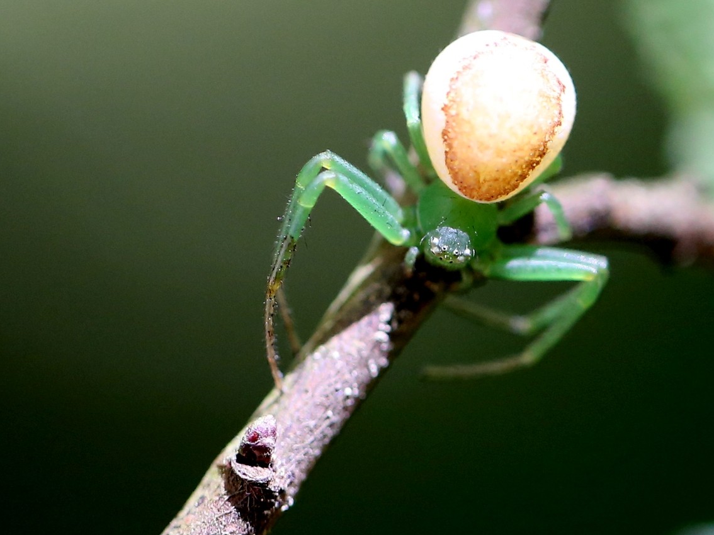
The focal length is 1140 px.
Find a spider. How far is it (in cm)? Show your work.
Location: (473, 187)
Edges: (427, 374), (506, 33)
Span in pixels = sqrt((506 - 427)^2 + (374 - 33)^2) = 350 px
True span: about 1.3 cm
Distance = focal length * true span / span in pixels = 1140 * 1.3 / 350 = 4.2 cm
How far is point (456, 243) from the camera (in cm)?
4.3
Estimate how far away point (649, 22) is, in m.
0.06
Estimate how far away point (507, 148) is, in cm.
4.1
